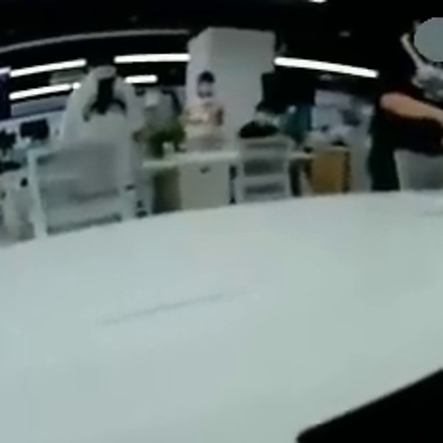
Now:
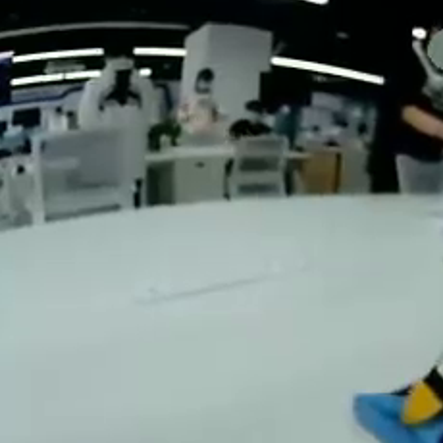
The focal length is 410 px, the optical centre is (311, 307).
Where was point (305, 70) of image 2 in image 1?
[310, 69]
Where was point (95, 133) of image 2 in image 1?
[86, 144]
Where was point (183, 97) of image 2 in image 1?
[188, 102]
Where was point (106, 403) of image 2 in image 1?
[56, 426]
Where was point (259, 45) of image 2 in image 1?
[261, 46]
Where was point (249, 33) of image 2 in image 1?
[251, 35]
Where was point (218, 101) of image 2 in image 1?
[223, 104]
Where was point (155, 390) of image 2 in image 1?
[102, 412]
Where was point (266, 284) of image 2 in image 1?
[236, 295]
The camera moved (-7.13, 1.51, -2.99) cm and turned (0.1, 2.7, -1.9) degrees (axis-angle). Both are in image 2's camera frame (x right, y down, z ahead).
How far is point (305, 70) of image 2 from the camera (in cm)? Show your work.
Match in image 1: (310, 69)
Lens distortion: too large to triangulate
Depth: about 456.2 cm
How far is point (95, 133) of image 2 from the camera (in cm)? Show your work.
Match in image 1: (86, 144)
Lens distortion: too large to triangulate
Depth: about 160.1 cm
